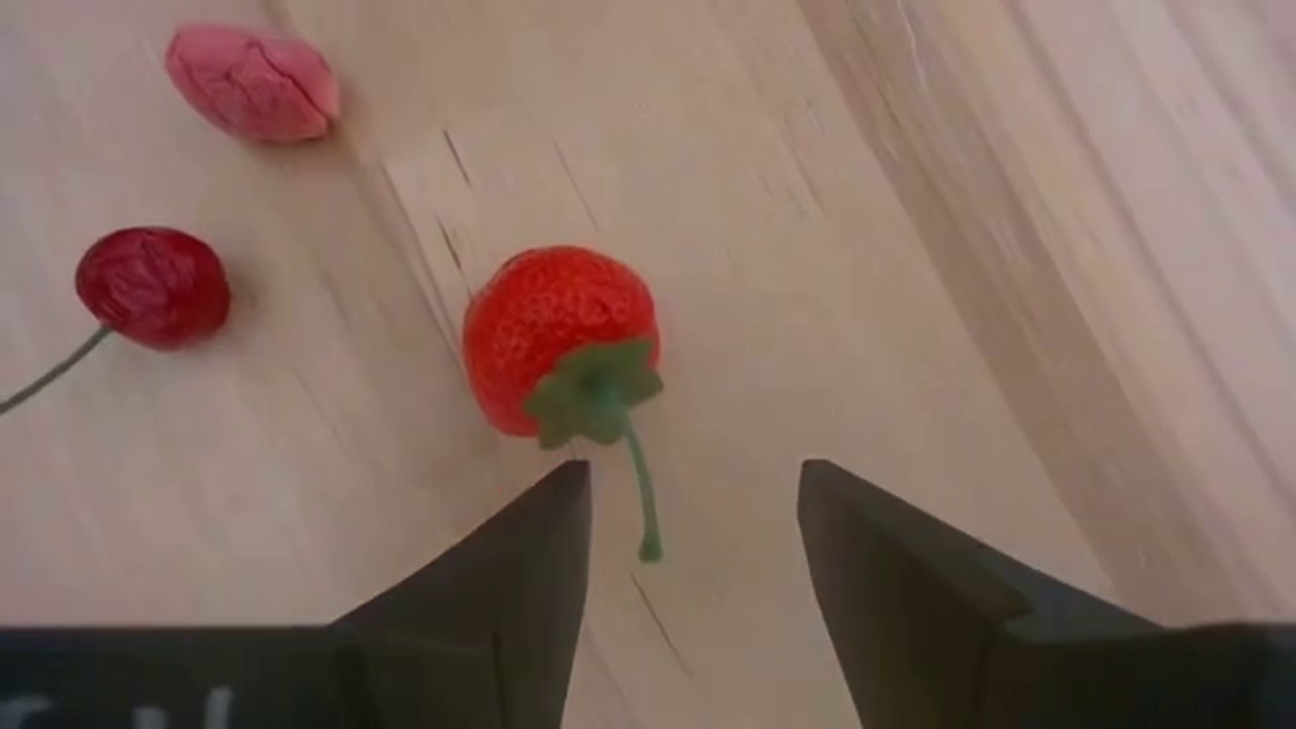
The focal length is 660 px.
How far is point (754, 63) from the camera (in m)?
0.160
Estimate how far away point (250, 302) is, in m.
0.150
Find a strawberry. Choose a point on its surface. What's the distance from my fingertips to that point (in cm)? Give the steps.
Where the fingertips would meet: at (706, 480), depth ≈ 10.9 cm
Strawberry: at (559, 320), depth ≈ 12.0 cm
Forward = object depth - fingertip depth = 12.0 - 10.9 = 1.1 cm
Right of the fingertips ≈ -2.5 cm
Down from the fingertips ≈ -2.7 cm
Total distance = sqrt(forward^2 + right^2 + down^2) = sqrt(1.1^2 + (-2.5)^2 + (-2.7)^2) = 3.8 cm
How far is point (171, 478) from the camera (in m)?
0.146
